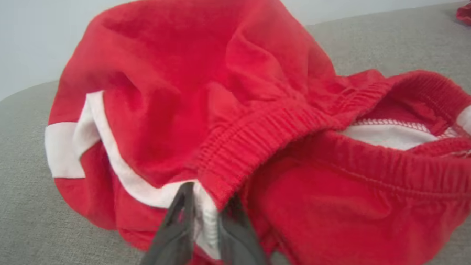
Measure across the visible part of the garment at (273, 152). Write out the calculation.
True span: about 19.1 cm
Endpoints: (75, 50), (445, 242)
Span in the image = sqrt((445 - 75)^2 + (242 - 50)^2) = 417 px
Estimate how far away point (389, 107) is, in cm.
14.1
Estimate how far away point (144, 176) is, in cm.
11.0
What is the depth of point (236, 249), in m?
0.07
